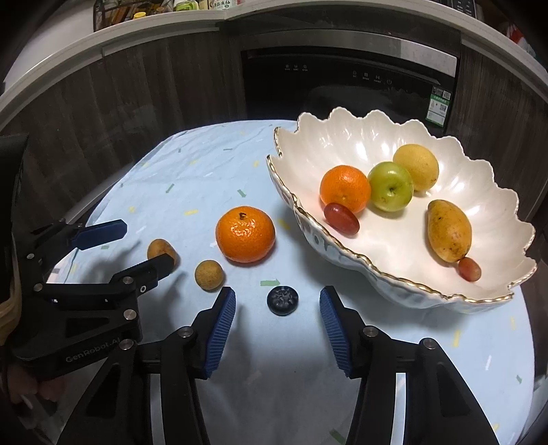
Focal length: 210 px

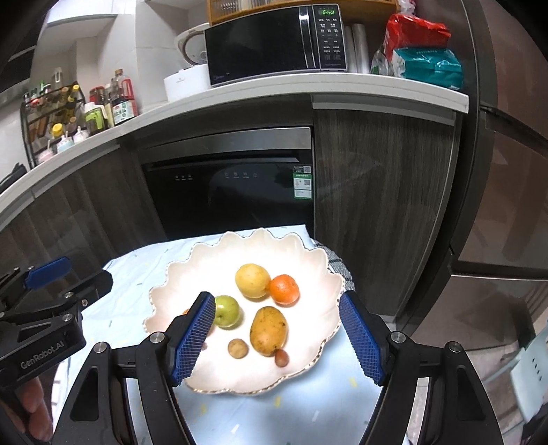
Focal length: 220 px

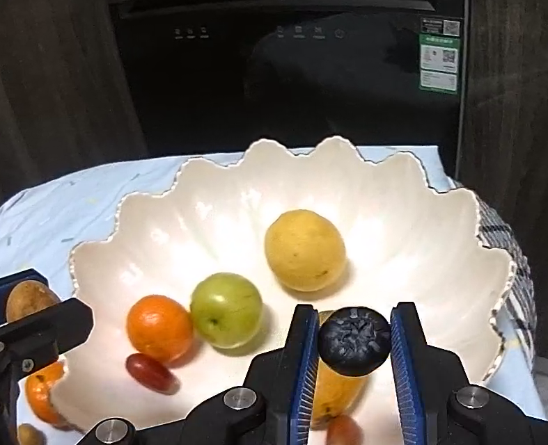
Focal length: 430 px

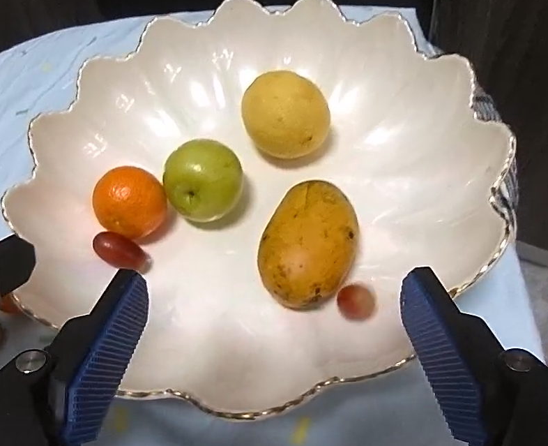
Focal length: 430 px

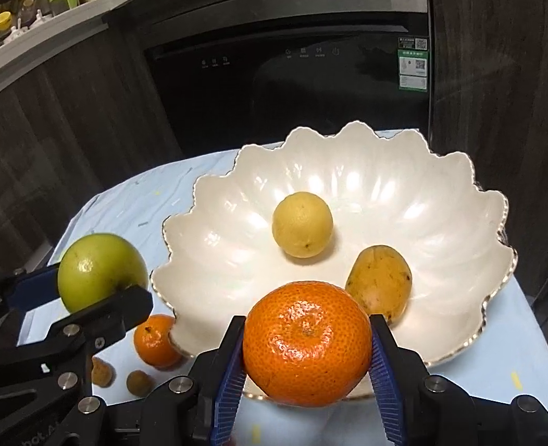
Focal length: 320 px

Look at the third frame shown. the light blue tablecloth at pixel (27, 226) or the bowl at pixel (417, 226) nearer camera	The bowl
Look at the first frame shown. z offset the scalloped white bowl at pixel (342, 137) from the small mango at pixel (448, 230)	110 mm
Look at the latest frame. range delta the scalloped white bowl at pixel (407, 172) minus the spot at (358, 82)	-162 mm
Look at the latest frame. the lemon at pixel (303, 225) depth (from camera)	256 mm
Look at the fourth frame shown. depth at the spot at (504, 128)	196 mm
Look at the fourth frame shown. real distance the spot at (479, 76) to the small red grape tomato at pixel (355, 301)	372 mm
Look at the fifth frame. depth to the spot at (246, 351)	96 mm
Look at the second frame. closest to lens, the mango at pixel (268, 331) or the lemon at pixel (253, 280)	The mango
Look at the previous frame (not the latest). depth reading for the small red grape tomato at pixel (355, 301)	222 mm
